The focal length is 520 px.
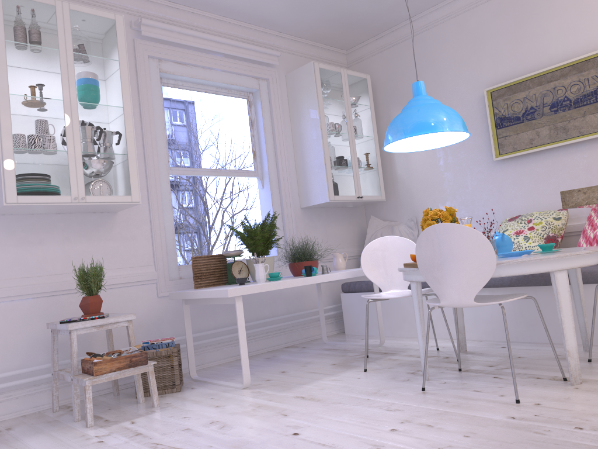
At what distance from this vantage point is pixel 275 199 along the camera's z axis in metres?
4.82

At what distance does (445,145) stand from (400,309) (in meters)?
1.50

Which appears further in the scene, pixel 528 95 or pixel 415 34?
pixel 415 34

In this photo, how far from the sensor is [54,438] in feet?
8.45

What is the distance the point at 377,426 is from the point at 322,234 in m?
3.00

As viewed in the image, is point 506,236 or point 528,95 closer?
point 506,236

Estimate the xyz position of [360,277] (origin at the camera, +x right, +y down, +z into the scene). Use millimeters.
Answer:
(493, 427, 4183)

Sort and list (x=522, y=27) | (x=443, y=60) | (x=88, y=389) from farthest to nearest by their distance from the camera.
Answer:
(x=443, y=60) → (x=522, y=27) → (x=88, y=389)

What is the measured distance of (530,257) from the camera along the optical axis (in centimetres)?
251

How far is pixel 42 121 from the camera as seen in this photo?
311 cm

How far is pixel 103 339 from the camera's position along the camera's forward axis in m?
3.57

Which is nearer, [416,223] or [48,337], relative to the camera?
[48,337]

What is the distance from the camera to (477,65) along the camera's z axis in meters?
4.58

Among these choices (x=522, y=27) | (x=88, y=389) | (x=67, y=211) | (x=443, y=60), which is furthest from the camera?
(x=443, y=60)

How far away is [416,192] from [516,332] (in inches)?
72.9

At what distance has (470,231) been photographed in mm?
2443

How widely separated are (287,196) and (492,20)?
92.7 inches

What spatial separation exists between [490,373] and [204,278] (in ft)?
6.69

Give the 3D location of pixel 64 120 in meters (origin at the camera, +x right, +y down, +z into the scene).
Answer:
(-1.45, -0.64, 3.19)

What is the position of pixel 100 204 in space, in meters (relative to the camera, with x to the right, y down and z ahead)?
(-1.27, -0.13, 3.31)

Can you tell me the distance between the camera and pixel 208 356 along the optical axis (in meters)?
4.09

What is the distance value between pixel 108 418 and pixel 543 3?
170 inches

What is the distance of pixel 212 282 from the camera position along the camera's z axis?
12.7 ft
